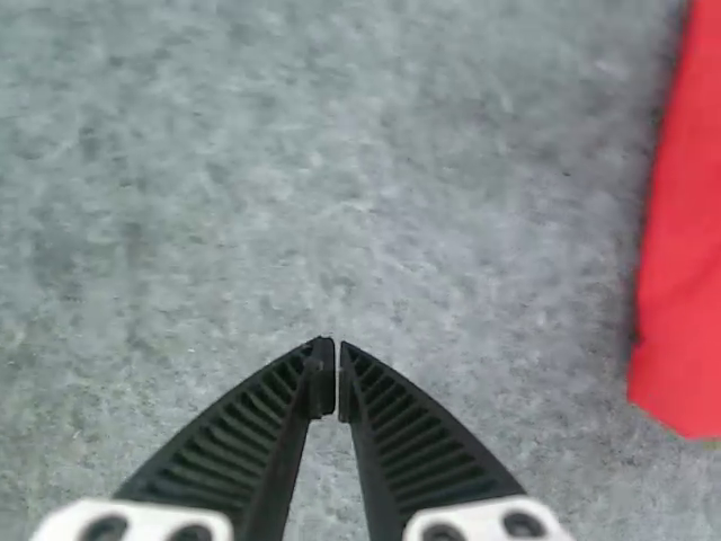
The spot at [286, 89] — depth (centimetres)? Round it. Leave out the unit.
18
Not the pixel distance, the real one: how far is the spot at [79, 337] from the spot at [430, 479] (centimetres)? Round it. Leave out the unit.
17
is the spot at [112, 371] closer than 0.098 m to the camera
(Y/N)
N
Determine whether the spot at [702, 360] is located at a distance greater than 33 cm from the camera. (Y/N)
N
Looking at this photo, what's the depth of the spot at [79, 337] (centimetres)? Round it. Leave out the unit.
20
